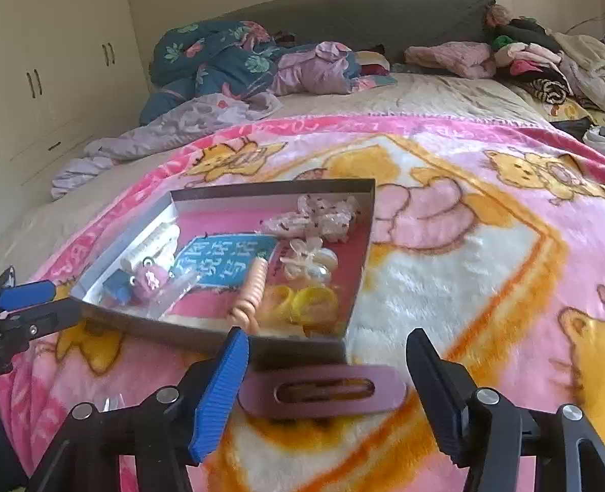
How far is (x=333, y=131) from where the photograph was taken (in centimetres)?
63.7

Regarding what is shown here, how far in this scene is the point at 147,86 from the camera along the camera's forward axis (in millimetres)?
2494

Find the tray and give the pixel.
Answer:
[208, 337]

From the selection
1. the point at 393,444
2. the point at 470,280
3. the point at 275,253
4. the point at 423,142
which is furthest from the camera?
the point at 423,142

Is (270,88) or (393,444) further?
(270,88)

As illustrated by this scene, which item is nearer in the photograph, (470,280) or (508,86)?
(470,280)

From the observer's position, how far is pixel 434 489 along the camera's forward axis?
125mm

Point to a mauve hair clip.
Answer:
(322, 389)

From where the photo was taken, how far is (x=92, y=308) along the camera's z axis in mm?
251

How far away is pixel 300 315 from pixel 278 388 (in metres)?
0.062

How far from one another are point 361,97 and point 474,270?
97.1 cm

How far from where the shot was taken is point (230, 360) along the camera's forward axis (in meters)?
0.097

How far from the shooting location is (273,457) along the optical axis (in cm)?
16.6

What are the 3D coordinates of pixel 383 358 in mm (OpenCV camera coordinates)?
(57, 80, 206)

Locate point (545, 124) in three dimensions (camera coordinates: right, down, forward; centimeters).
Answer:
(66.4, -34.8, 61.9)

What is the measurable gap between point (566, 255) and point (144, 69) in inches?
129.06

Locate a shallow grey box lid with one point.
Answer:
(363, 248)

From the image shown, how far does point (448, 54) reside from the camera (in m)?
1.221

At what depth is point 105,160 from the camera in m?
0.946

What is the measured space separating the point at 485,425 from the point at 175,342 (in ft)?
0.767
